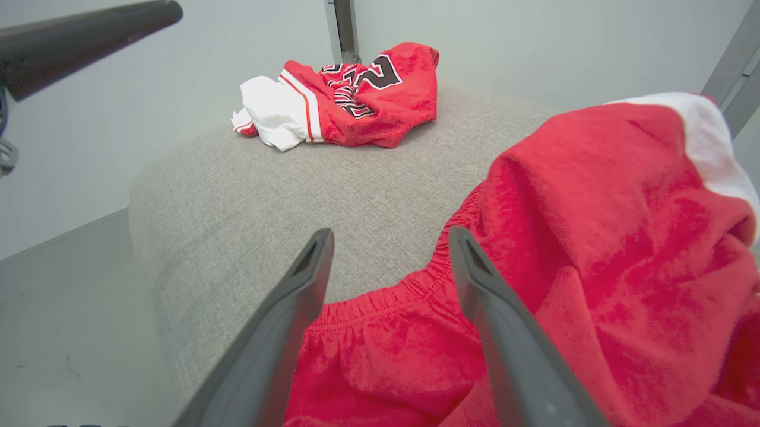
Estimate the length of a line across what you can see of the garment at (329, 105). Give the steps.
Real span ≈ 25.8 cm
Edges: (232, 121), (436, 88)
Apparent span = sqrt((436 - 232)^2 + (121 - 88)^2) = 207 px
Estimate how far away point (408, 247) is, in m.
0.210
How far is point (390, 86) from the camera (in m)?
0.345
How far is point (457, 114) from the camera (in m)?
0.353
